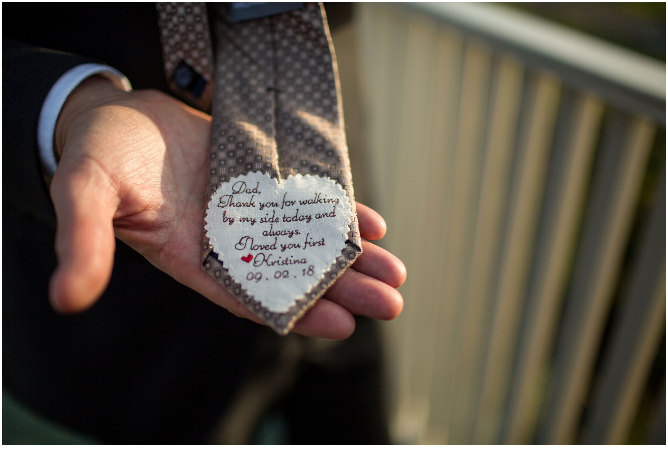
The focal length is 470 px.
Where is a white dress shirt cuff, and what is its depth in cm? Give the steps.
Pixel: (60, 100)
Edges: (37, 147), (99, 65)
Size in the image = √((99 - 37)² + (147 - 65)²) = 103 px
True size ≈ 5.5 cm
Depth = focal length × true size / size in the image = 470 × 5.5 / 103 = 25.1 cm
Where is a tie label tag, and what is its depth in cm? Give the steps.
Pixel: (278, 233)
Edges: (210, 241), (349, 223)
Size in the image = √((349 - 210)² + (241 - 223)²) = 140 px
True size ≈ 7.0 cm
Depth = focal length × true size / size in the image = 470 × 7.0 / 140 = 23.5 cm
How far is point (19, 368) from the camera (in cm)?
34.1
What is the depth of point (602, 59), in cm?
31.8
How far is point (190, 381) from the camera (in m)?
0.334
